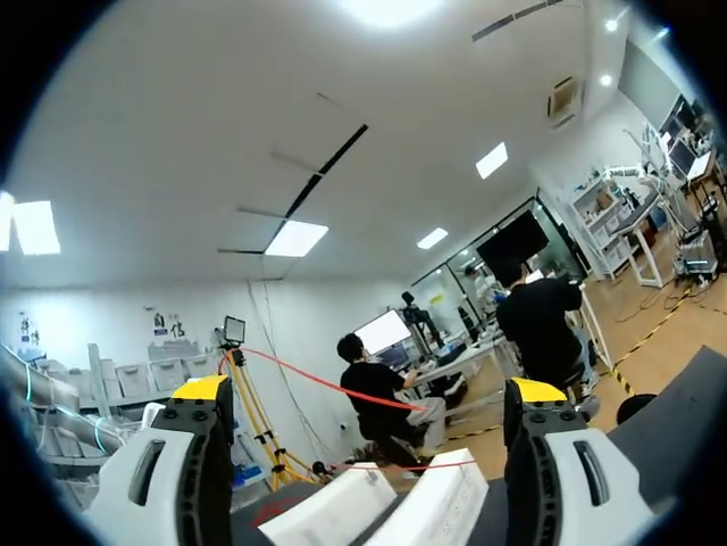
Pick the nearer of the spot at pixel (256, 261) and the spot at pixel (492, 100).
The spot at pixel (492, 100).
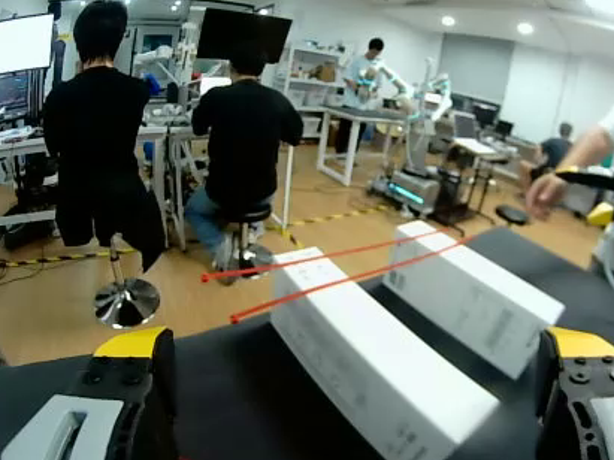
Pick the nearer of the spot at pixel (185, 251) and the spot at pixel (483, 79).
The spot at pixel (185, 251).
